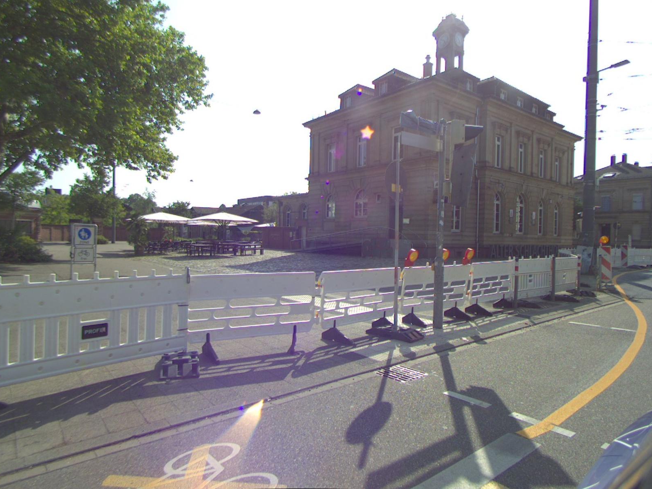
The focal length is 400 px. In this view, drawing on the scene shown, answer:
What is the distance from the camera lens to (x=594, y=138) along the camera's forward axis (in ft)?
60.6

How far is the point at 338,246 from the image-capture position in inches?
1115

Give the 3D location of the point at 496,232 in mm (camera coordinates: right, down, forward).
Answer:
(11503, -795, 28140)

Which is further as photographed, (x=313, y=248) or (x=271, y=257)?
(x=313, y=248)

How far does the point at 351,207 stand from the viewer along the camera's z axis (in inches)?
1169

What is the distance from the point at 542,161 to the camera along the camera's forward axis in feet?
107

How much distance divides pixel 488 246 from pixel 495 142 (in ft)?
22.3

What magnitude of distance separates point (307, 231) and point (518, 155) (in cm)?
1686

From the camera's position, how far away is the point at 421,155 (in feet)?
80.2

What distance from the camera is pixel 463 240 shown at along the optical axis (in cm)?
2651

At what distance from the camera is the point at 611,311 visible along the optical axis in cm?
908

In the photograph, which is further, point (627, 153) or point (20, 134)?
point (627, 153)

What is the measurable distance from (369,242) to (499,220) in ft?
32.7

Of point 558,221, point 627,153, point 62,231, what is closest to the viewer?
point 558,221

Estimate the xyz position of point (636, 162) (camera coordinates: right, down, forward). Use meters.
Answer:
(44.28, -11.27, 60.42)

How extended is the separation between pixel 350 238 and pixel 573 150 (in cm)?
2251

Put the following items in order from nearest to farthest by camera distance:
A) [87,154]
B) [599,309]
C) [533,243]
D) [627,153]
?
[599,309] < [87,154] < [533,243] < [627,153]

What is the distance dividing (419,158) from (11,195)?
3018 cm

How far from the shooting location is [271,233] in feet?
128

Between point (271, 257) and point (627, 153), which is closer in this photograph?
point (271, 257)

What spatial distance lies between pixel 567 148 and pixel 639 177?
97.1 feet

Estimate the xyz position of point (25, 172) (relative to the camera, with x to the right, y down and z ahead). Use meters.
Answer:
(-23.81, -5.45, 30.68)

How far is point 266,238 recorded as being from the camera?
39792mm
